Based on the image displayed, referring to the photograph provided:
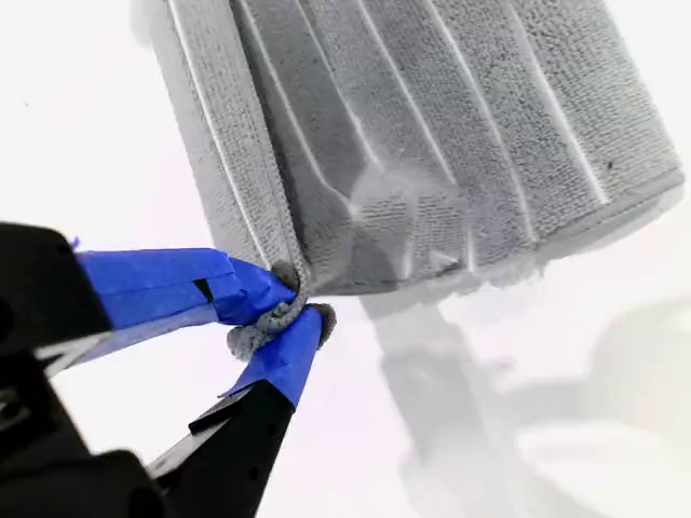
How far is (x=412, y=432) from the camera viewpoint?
0.778 ft

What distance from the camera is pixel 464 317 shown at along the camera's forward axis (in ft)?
0.706

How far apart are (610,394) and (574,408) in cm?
1.5

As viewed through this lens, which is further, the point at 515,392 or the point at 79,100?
the point at 79,100

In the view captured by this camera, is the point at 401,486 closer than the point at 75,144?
Yes

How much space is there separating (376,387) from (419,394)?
23 mm

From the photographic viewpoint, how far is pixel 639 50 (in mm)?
160

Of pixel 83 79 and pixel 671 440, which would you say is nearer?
pixel 671 440

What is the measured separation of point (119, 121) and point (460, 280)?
0.870 feet

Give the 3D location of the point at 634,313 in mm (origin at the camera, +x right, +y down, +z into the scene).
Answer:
(102, 20, 177)

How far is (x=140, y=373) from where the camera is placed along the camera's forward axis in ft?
1.081

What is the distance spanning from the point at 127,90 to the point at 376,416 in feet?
0.862

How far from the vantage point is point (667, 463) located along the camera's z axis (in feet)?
0.577

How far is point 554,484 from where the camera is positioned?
0.663 ft

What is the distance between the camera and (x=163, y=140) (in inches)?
12.46

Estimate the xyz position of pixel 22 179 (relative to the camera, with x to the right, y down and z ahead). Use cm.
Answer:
(-28.1, -6.8, 42.0)

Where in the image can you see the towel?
(432,141)

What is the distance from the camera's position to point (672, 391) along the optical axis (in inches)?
6.79
